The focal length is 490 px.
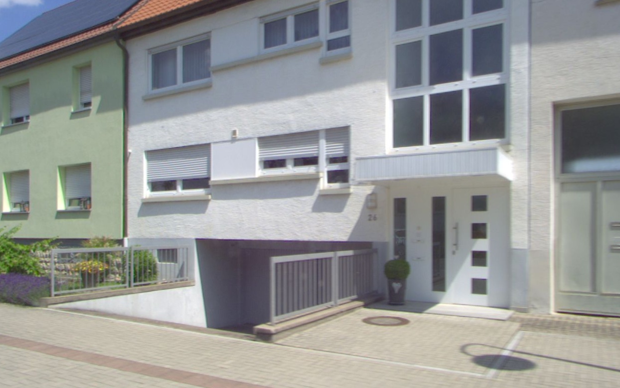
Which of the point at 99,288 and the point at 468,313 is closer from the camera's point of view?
the point at 468,313

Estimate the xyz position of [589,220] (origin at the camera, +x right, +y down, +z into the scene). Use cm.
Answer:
(466, 43, 843)

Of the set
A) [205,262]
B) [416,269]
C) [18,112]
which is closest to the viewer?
[416,269]

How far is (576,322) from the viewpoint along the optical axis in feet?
25.9

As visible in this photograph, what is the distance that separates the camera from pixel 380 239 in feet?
32.7

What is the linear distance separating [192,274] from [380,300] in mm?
5313

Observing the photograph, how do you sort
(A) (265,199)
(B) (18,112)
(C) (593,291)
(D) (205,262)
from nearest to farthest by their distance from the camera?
(C) (593,291), (A) (265,199), (D) (205,262), (B) (18,112)

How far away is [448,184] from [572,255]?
2.36m

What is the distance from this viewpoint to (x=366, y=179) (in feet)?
28.1

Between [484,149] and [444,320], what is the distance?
2.63 m

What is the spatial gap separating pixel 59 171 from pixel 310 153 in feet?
30.2

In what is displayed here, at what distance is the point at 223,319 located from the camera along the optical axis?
1329 cm

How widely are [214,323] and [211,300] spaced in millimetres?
653

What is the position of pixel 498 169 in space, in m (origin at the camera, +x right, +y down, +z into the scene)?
(2.81, -0.34, 7.51)

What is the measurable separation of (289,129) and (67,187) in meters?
8.69

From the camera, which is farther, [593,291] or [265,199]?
[265,199]

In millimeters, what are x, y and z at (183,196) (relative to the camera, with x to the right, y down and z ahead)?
(-3359, 54, 12915)

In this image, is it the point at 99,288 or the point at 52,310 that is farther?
the point at 99,288

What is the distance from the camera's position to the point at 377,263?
385 inches

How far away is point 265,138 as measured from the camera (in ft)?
38.1

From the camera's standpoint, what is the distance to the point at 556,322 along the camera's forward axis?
7.80m

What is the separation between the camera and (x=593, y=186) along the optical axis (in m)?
8.43

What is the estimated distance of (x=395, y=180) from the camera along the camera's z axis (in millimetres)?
8268
